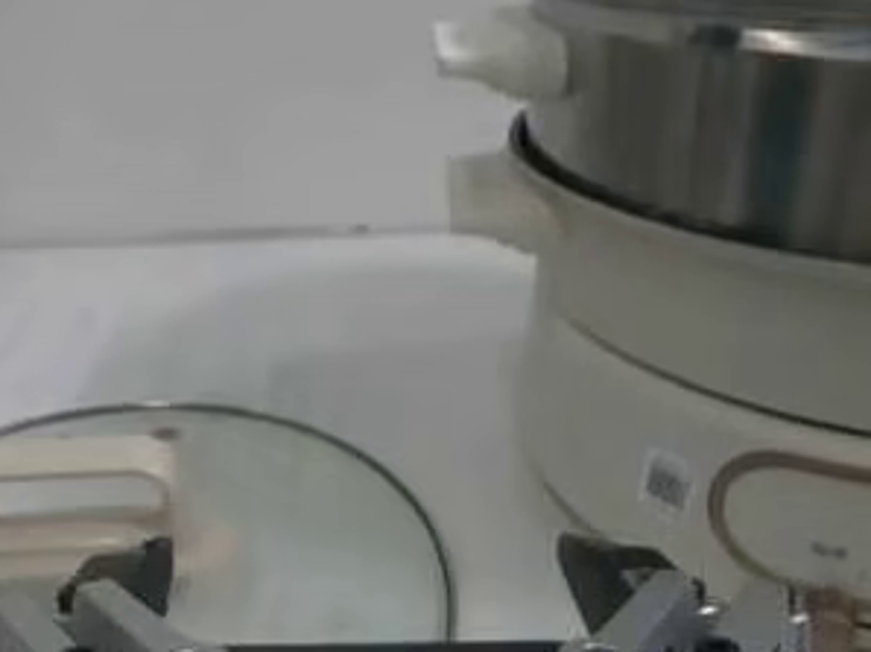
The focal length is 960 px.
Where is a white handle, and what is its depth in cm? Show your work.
Location: (86, 530)
Edges: (61, 440), (61, 551)
Apparent span = 551 − 440 = 111 px
True span ≈ 4.2 cm
Depth = focal length × true span / apparent span = 960 × 4.2 / 111 = 36.3 cm
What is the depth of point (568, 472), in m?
0.389
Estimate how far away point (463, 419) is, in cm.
48.4
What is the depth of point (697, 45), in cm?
27.7
